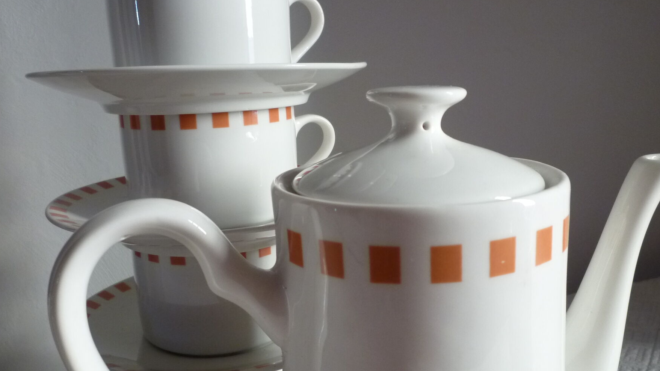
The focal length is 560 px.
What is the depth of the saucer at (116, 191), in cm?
28.2
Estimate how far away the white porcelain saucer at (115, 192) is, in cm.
28.2
